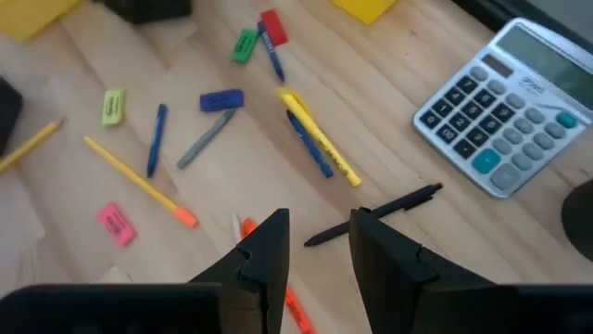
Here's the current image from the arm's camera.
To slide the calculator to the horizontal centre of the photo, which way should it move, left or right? left
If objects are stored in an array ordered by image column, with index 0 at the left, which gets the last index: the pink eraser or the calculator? the calculator
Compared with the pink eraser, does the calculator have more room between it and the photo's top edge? no
